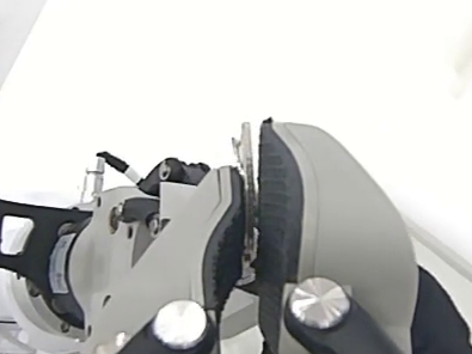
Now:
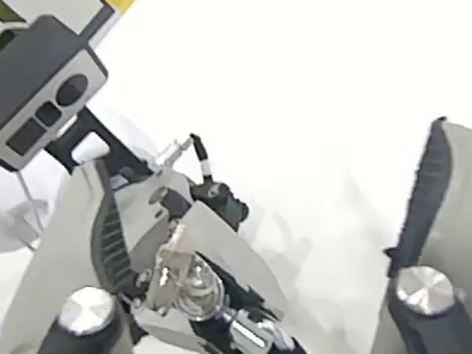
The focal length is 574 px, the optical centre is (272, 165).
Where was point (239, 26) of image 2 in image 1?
[135, 65]
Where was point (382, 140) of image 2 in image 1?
[340, 115]
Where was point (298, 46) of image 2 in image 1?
[206, 64]
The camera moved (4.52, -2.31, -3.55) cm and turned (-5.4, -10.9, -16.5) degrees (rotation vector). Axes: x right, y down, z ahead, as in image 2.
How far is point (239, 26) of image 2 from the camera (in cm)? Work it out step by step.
Same point in image 1: (135, 65)
Lens distortion: small
With the camera's turn undone = (135, 65) rotated by (5.4, 10.9, 16.5) degrees = (285, -8)
Disparity in x = 285 - 239 = 46 px
Pixels from centre = 285 - 272 = 13 px
Depth = (focal length * move right - pixels from centre * move ahead) / disparity = (574 * 4.52 - 13 * (-3.55)) / 46 = (2594.48 - (-46.15)) / 46 = 2640.63 / 46 = 57.4 cm
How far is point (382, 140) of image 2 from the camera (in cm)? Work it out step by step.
Same point in image 1: (340, 115)
Lens distortion: small
With the camera's turn undone = (340, 115) rotated by (5.4, 10.9, 16.5) degrees = (475, 96)
Disparity in x = 475 - 382 = 93 px
Pixels from centre = 475 - 272 = 203 px
Depth = (focal length * move right - pixels from centre * move ahead) / disparity = (574 * 4.52 - 203 * (-3.55)) / 93 = (2594.48 - (-720.65)) / 93 = 3315.13 / 93 = 35.6 cm
